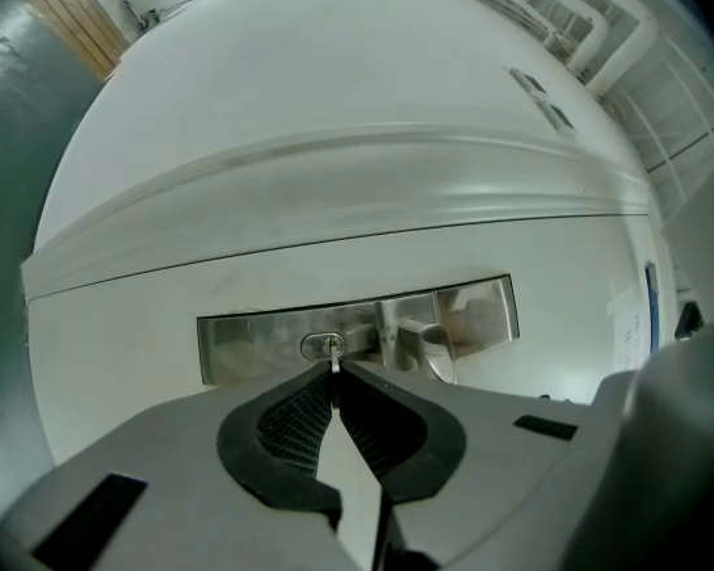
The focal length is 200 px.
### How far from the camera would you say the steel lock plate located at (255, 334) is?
It's roughly 162 millimetres from the lens.

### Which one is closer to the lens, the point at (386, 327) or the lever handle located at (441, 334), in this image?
Closer: the lever handle located at (441, 334)

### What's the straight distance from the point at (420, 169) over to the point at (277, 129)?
155 millimetres or so.

